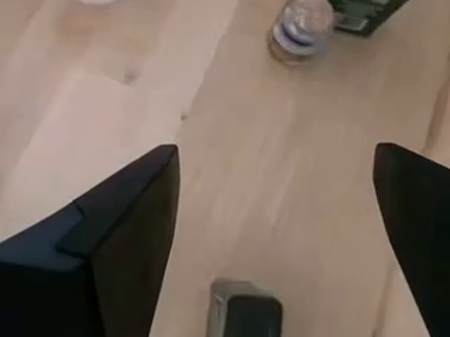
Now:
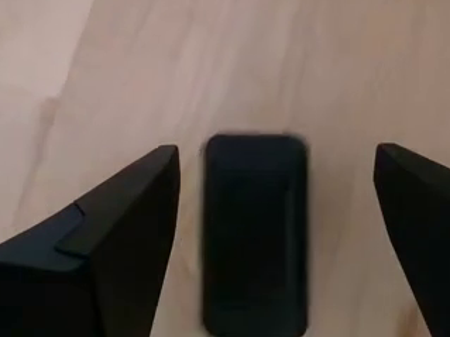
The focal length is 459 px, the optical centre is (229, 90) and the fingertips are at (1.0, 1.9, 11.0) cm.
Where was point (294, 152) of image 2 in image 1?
[275, 308]
